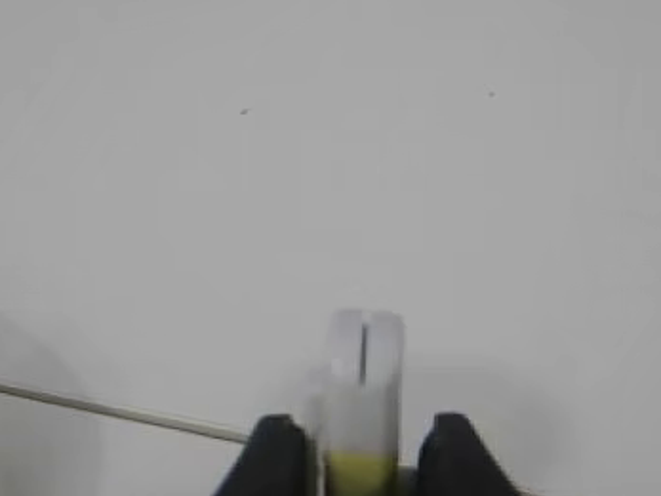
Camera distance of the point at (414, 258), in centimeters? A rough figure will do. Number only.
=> 36
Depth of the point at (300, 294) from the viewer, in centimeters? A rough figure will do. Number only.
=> 36
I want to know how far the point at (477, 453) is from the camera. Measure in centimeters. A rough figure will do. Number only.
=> 10
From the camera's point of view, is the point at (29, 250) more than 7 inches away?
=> Yes.
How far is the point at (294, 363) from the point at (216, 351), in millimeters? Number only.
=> 32
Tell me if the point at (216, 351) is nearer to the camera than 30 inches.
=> Yes.
